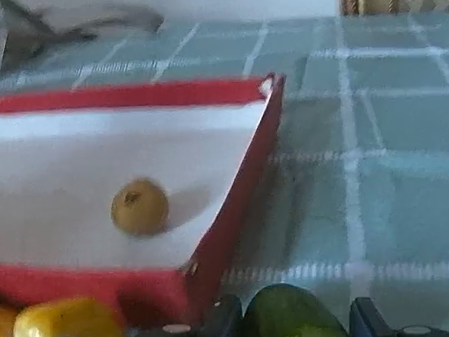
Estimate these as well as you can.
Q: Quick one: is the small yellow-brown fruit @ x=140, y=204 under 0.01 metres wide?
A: no
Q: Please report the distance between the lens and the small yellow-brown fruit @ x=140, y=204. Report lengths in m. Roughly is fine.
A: 0.24
